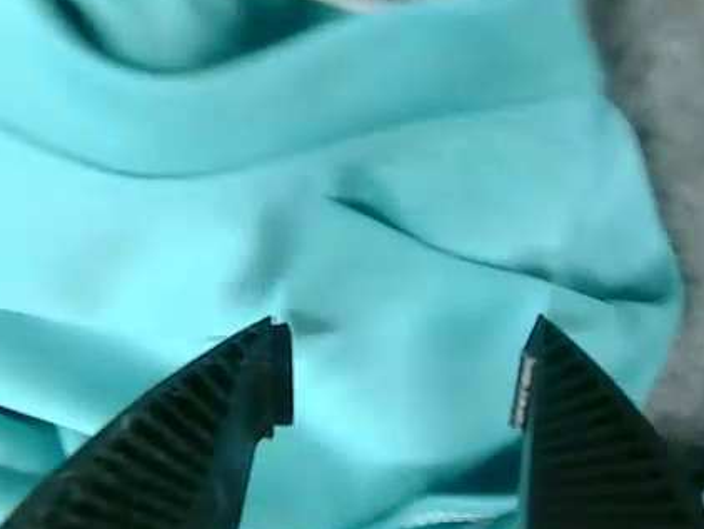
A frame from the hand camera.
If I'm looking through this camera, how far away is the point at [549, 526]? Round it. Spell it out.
Eight centimetres
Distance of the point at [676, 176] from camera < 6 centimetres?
No
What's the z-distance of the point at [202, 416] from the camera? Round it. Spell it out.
Ten centimetres
